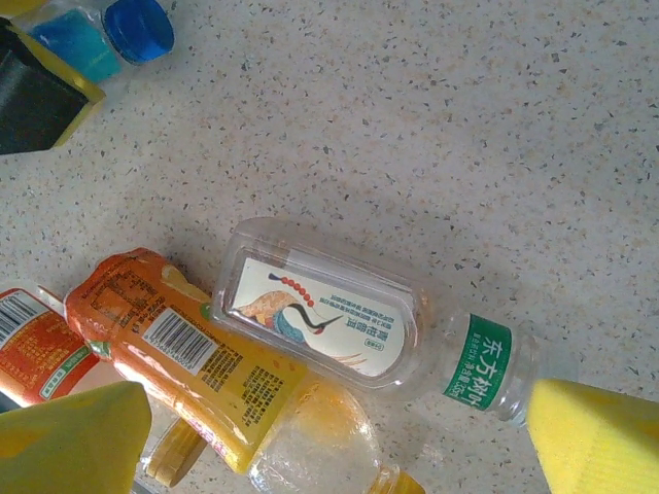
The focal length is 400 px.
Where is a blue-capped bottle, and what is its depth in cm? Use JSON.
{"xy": [106, 40], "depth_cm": 21.9}
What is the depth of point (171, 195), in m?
0.256
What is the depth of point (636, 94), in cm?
18.9
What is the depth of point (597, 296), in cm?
19.7
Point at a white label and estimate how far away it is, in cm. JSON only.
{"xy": [351, 328], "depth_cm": 17.0}
